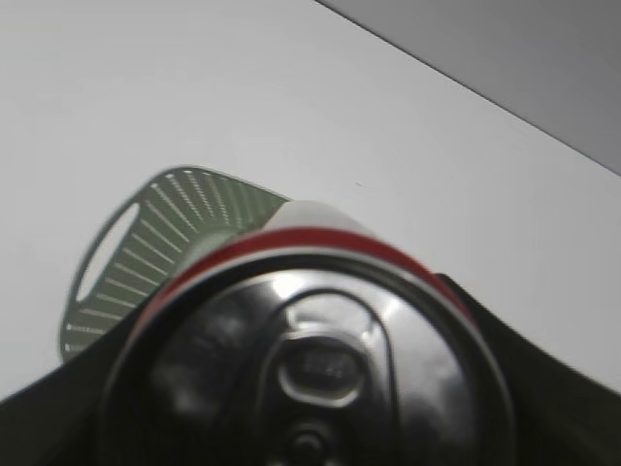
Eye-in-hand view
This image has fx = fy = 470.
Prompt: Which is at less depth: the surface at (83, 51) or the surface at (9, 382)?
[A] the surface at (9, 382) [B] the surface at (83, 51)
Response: A

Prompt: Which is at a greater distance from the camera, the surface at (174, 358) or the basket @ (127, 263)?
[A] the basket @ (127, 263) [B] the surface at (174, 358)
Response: A

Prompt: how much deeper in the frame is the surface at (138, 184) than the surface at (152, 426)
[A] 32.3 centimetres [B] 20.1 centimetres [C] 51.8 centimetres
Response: A

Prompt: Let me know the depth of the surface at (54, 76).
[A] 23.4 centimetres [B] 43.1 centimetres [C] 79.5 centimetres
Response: B

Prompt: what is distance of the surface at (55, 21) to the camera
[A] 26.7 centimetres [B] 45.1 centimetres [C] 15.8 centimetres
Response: B

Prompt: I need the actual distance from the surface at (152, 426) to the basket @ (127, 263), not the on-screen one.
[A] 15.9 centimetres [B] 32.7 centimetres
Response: B

